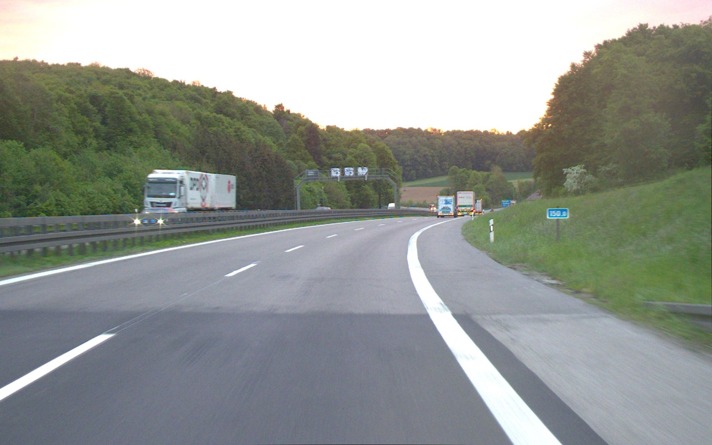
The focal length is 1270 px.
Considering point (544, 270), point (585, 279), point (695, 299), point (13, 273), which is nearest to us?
point (695, 299)

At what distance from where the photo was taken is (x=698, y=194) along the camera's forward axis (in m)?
32.1

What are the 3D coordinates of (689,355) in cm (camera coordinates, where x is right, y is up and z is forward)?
(342, -139, 1294)

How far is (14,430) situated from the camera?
8792mm

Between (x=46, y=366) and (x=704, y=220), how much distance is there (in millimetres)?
18606

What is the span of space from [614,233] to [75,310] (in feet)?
58.7

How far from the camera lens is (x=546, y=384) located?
36.0ft

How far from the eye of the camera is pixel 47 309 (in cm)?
1844

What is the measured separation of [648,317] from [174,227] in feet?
98.5

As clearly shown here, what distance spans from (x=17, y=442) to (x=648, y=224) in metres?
23.4

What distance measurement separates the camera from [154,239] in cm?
4312

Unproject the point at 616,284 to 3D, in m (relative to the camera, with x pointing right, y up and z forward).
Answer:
(4.23, -1.06, 20.45)

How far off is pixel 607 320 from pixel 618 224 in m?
16.5

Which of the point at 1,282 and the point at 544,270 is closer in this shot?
the point at 1,282

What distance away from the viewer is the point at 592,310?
1836cm

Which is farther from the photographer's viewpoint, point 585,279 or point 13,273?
point 13,273

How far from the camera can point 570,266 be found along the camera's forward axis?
2667 centimetres

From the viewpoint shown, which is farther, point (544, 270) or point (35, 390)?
point (544, 270)

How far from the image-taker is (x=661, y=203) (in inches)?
1309

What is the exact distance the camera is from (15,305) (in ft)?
62.4

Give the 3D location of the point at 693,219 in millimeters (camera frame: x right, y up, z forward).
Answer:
(7543, -41, 28228)

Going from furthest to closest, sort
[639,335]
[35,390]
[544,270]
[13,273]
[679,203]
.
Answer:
[679,203] > [544,270] > [13,273] > [639,335] > [35,390]

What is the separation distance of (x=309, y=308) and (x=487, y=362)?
6.80 meters
